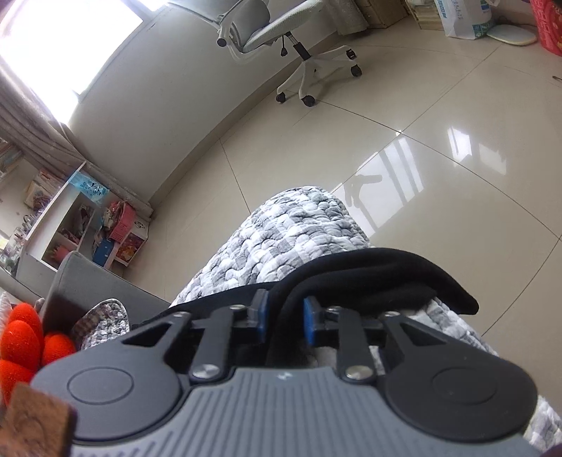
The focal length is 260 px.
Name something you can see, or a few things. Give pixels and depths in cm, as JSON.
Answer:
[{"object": "quilted cover", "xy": [281, 239], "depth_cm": 23.1}, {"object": "glossy tiles", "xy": [386, 141], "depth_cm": 78.2}]

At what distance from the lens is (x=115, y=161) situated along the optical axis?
1.636 m

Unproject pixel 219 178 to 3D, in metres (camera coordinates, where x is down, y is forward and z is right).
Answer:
(-0.314, 1.442, -0.357)

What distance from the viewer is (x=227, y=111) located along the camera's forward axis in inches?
69.26

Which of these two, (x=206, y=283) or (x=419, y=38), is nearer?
(x=206, y=283)

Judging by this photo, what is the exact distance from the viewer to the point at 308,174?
37.40 inches

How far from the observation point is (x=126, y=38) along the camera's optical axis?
1.179 metres

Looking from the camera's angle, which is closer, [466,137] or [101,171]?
[466,137]

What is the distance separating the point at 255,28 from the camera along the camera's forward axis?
1123mm

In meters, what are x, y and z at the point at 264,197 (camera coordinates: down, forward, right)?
(-0.146, 1.047, -0.071)

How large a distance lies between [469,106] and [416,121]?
0.209 meters

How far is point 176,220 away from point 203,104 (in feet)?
2.836

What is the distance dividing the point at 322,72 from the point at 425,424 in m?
1.562

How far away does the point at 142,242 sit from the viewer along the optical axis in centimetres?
174.0

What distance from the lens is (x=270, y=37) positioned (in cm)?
99.9

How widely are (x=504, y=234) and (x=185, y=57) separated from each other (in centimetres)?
196.0

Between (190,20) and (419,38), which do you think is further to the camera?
(190,20)

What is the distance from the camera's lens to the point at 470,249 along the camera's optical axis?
457 mm
